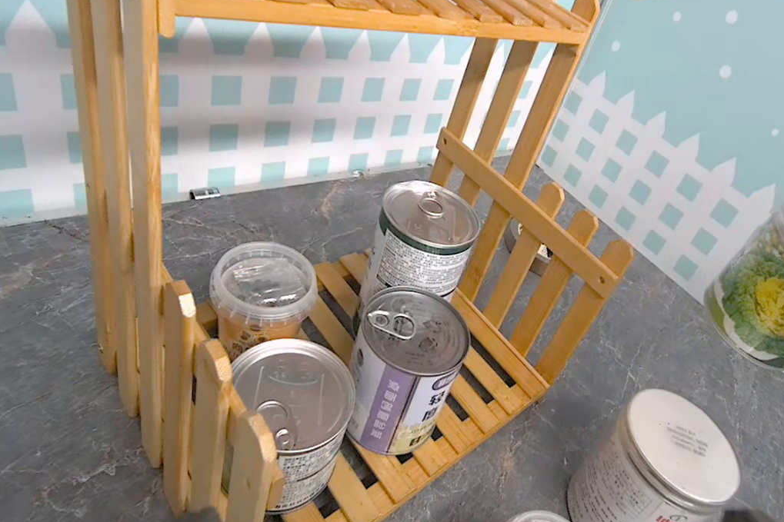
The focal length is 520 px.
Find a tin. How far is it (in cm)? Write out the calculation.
Pixel: (411, 348)
Endpoints: (352, 355), (448, 388)
Apparent size = √((448 - 352)² + (388 - 355)²) = 102 px
Real size ≈ 6.4 cm
Distance from the camera = focal length · real size / apparent size = 520 · 6.4 / 102 = 32.6 cm
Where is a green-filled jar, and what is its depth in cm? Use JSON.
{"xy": [775, 322], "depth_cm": 36.7}
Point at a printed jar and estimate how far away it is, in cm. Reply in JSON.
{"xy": [662, 476], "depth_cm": 32.7}
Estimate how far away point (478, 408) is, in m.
0.42
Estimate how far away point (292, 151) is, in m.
0.62
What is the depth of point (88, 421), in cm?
32.9
